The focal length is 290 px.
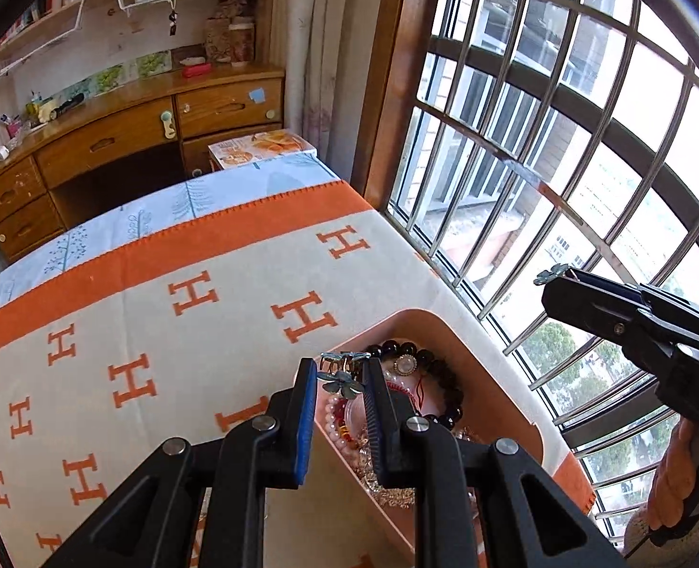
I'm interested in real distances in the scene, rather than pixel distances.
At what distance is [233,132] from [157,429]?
2.899ft

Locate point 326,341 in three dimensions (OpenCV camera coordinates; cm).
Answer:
(-2.0, 5.0, 25.5)

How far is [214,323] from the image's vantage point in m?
0.248

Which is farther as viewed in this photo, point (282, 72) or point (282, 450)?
point (282, 72)

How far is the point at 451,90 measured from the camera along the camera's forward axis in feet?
1.832

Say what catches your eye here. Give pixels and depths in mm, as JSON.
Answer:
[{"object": "pink rounded plastic tray", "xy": [496, 404], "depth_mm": 201}]

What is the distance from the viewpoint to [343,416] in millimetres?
203

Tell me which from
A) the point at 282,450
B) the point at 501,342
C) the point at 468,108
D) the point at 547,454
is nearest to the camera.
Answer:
the point at 282,450

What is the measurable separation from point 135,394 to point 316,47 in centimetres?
94.1

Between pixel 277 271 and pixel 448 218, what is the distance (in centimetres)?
57.1

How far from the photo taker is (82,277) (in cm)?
24.9

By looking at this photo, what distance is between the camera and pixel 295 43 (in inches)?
25.16

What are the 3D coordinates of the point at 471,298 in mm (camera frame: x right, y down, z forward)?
(338, 37, 761)

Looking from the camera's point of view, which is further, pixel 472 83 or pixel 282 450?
pixel 472 83

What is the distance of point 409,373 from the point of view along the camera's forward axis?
23.7 cm

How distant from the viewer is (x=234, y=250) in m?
0.307

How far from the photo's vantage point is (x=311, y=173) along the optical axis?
0.428 meters

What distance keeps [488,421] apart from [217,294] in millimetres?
277
